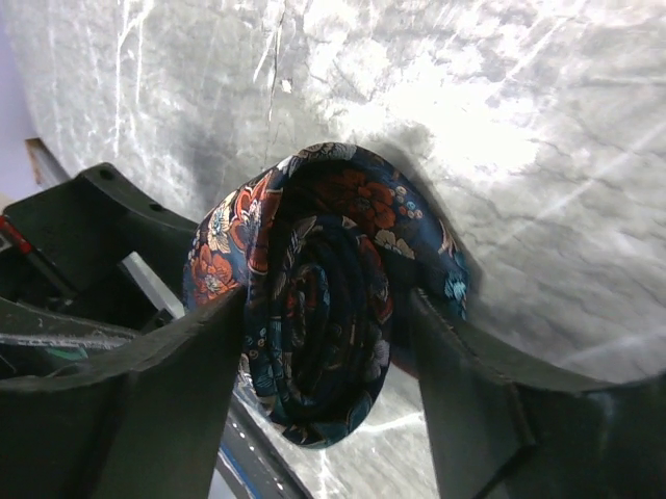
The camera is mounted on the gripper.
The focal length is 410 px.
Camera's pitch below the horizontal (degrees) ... 39
